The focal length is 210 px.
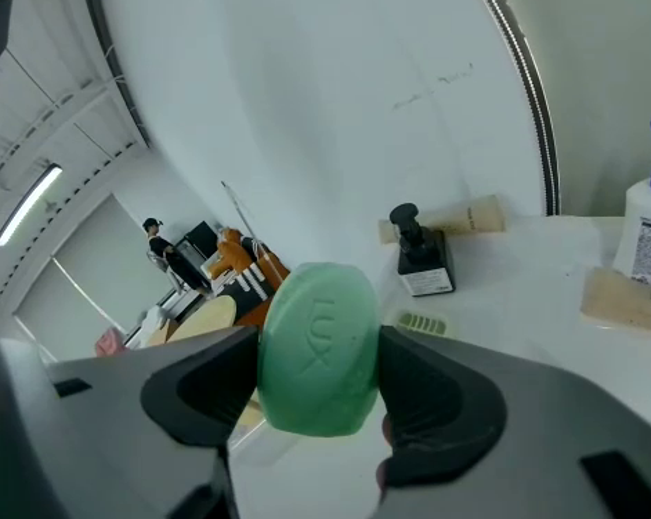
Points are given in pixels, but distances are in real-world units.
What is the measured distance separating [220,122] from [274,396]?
0.78 metres

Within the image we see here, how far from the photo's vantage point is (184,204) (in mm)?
2904

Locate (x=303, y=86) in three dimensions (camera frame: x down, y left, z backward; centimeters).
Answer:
(-28.9, 3.6, -27.9)

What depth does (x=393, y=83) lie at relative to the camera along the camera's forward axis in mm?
197

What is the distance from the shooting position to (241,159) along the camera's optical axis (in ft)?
2.23

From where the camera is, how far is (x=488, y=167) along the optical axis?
0.20m

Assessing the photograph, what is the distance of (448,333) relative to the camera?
234 millimetres

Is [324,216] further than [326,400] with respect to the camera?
Yes

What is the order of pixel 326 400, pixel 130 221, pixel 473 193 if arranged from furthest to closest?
1. pixel 130 221
2. pixel 473 193
3. pixel 326 400

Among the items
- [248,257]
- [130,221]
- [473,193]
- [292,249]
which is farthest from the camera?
[130,221]

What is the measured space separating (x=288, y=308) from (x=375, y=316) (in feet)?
0.13

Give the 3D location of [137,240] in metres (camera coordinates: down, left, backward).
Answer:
(-0.231, 3.245, -2.864)

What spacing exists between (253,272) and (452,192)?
146.0cm

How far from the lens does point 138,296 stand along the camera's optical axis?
3.00 meters

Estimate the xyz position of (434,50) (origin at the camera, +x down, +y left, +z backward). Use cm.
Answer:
(-20.9, -11.6, -13.8)

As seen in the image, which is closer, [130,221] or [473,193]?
[473,193]

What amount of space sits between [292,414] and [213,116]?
0.82m

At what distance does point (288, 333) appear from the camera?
8.7 cm

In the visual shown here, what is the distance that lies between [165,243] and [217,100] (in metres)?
3.06

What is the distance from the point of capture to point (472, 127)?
181mm

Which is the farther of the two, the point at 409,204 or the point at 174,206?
the point at 174,206

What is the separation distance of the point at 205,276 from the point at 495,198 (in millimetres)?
3386

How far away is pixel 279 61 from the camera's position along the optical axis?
0.852 feet
